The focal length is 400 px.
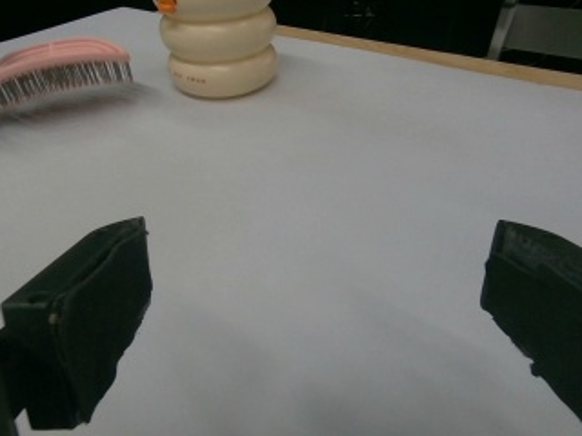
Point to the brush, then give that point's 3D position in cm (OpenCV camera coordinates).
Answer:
(60, 68), at (-18.7, -12.2, 31.1)

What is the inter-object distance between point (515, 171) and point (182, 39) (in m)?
0.27

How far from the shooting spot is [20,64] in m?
0.29

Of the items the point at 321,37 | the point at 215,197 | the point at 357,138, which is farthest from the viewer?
the point at 321,37

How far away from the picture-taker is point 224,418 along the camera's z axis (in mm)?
145

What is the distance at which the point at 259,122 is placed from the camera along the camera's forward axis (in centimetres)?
31.6

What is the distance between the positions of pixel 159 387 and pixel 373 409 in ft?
0.27

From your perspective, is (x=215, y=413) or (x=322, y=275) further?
(x=322, y=275)

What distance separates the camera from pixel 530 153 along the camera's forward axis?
27.3 cm

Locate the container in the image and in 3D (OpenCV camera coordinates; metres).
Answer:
(220, 44), at (-0.056, -0.140, 0.315)

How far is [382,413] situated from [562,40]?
5.638 ft

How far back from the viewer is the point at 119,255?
0.248 ft

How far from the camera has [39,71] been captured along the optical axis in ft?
0.99

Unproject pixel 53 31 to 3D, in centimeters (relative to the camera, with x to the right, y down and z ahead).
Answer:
(-33.1, -26.0, 53.4)

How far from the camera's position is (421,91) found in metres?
0.35

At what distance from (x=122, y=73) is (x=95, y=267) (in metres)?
0.31

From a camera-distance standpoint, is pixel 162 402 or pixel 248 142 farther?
pixel 248 142

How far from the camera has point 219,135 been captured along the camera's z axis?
0.30 m

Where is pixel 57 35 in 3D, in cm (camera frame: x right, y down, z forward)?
(-31.4, -24.6, 51.5)
